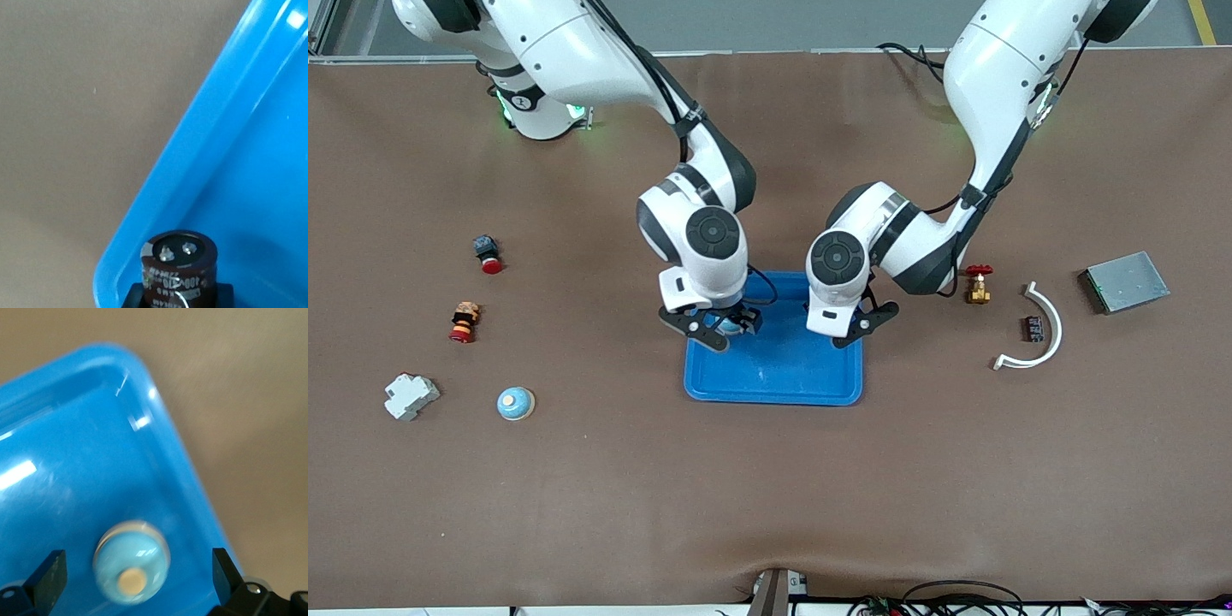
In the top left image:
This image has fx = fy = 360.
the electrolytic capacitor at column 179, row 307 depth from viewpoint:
130mm
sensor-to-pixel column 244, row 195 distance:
178mm
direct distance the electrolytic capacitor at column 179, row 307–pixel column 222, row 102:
83mm
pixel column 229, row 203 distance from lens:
181mm
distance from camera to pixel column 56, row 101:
210mm
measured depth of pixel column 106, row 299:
188mm
